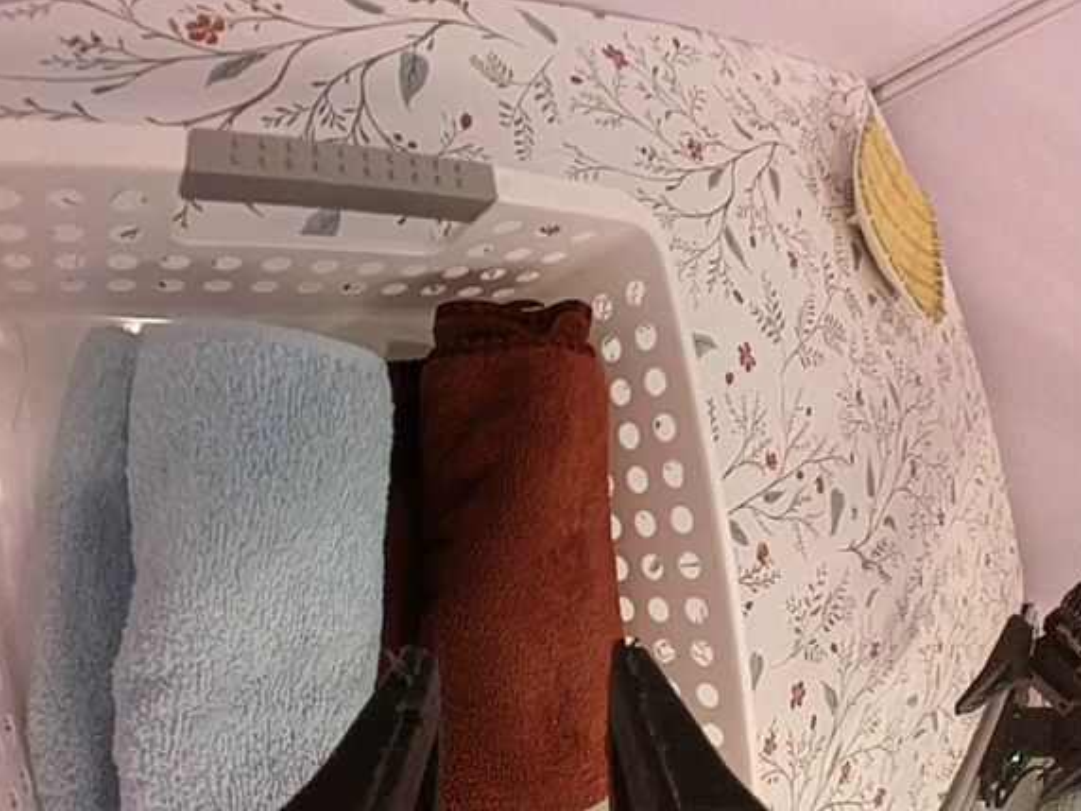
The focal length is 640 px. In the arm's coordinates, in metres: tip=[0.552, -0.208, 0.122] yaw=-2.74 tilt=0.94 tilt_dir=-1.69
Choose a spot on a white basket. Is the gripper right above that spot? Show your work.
White basket: at (65, 229)
Where the gripper would land: (376, 631)
Gap right in the image: about -0.089 m
Gap up in the image: about 0.085 m
Image right, in the arm's axes = (cos(yaw), sin(yaw)) = (cos(-2.74), sin(-2.74)) = (-0.920, -0.391)
Image up, in the arm's axes = (-sin(yaw), cos(yaw)) = (0.391, -0.920)
Move = gap right * image right + gap up * image up = -0.089 * (-0.920, -0.391) + 0.085 * (0.391, -0.920) = (0.115, -0.043) m
Target = tip + move = (0.552, -0.208) + (0.115, -0.043) = (0.667, -0.251) m
Distance to move = sqrt(0.115^2 + (-0.043)^2) = 0.123 m
Lined up (within 0.02 m)? 0.123 >= 0.02, so no
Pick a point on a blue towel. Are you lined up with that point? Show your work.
Blue towel: at (246, 668)
Where the gripper would land: (376, 631)
Gap right in the image: about -0.034 m
Gap up in the image: about -0.007 m
Image right, in the arm's axes = (cos(yaw), sin(yaw)) = (cos(-2.74), sin(-2.74)) = (-0.920, -0.391)
Image up, in the arm's axes = (-sin(yaw), cos(yaw)) = (0.391, -0.920)
Move = gap right * image right + gap up * image up = -0.034 * (-0.920, -0.391) + (-0.007) * (0.391, -0.920) = (0.029, 0.020) m
Target = tip + move = (0.552, -0.208) + (0.029, 0.020) = (0.581, -0.188) m
Distance to move = sqrt(0.029^2 + 0.020^2) = 0.035 m
Lined up (within 0.02 m)? 0.035 >= 0.02, so no
